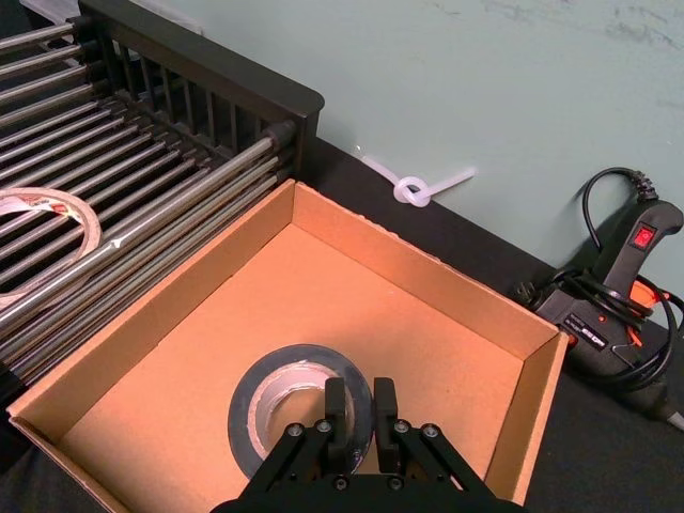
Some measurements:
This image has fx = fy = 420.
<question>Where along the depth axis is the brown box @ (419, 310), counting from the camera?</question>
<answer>283 mm</answer>
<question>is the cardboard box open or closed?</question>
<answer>The box is open at the top.</answer>
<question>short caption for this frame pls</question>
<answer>Gripper over a tape roll in a cardboard box</answer>
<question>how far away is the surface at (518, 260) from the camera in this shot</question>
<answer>320 mm</answer>
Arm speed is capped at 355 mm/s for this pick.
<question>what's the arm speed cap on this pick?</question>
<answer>355 mm/s</answer>
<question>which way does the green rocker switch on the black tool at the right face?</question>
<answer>The switch is red, not green; it faces the camera.</answer>
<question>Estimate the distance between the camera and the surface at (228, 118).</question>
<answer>313 mm</answer>
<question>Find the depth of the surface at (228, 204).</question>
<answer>251 mm</answer>
